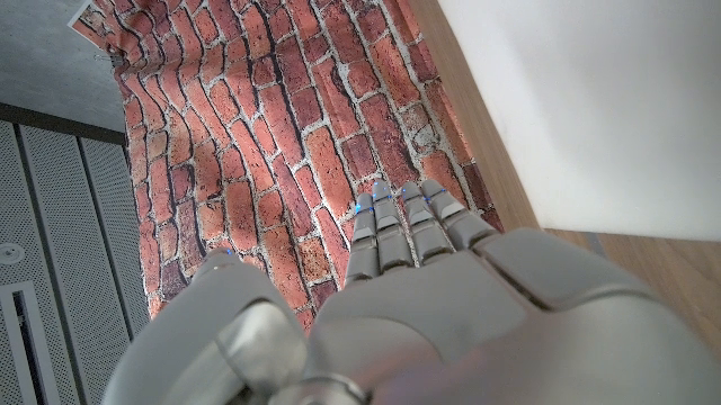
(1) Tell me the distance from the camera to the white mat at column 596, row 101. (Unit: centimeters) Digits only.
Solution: 16.4
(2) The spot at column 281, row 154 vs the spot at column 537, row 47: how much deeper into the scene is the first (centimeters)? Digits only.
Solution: 41.3
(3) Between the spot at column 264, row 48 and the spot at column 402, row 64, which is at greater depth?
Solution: spot at column 264, row 48
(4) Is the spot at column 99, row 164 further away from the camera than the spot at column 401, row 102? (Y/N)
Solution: Y
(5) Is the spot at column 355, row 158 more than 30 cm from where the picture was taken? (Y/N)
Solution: Y
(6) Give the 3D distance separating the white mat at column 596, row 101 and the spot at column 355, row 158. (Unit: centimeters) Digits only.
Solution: 41.4
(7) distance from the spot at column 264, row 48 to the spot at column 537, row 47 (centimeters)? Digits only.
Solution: 68.6
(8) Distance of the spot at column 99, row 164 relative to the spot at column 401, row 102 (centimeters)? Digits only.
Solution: 161.4
